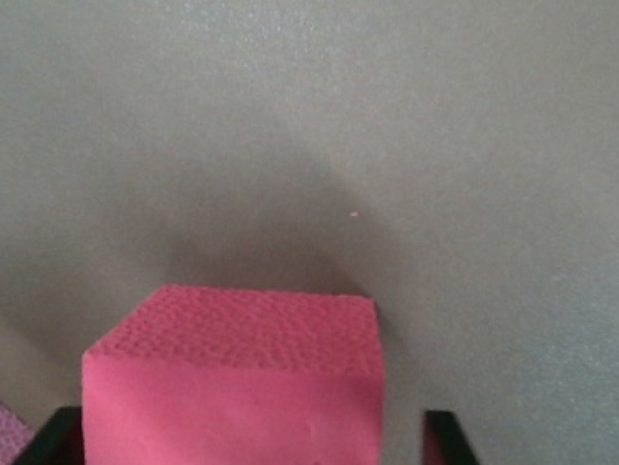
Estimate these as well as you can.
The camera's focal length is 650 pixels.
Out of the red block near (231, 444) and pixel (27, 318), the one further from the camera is pixel (27, 318).
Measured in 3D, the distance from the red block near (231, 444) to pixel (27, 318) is 3.6 inches.
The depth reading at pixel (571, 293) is 7.1 inches.
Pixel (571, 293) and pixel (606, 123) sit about 1.8 inches from each other.
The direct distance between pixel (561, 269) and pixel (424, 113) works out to 2.3 inches.
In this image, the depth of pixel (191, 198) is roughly 7.0 inches.
